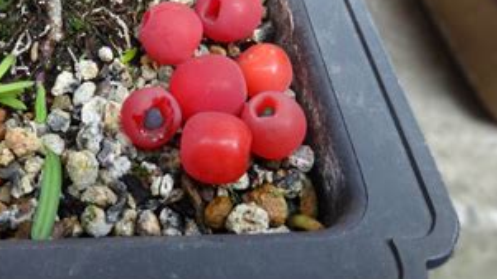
(1) Measure how far the spot at column 400, row 147 and the green grass blade located at column 48, row 198 are from each other. No need to be exact.
Solution: Approx. 5 centimeters.
(2) How far apart, point to point, are the spot at column 212, row 28 and the spot at column 121, row 246? No need to be exact.
Solution: Approx. 4 centimeters.
(3) What's the camera's distance to the red berry located at column 208, row 86? No need to be exact.
Solution: Approx. 16 centimeters.
(4) What's the depth of the green grass blade located at column 48, row 198 in this frame? No need to be exact.
Solution: Approx. 15 centimeters.
(5) Let me know the depth of the cluster of red berries. No need to be exact.
Solution: Approx. 16 centimeters.
(6) Need depth of the spot at column 38, row 151 from the camera. No need to be exact.
Solution: Approx. 16 centimeters.
(7) Along the viewing direction, how far away is the spot at column 121, row 246? No need to be exact.
Solution: Approx. 14 centimeters.
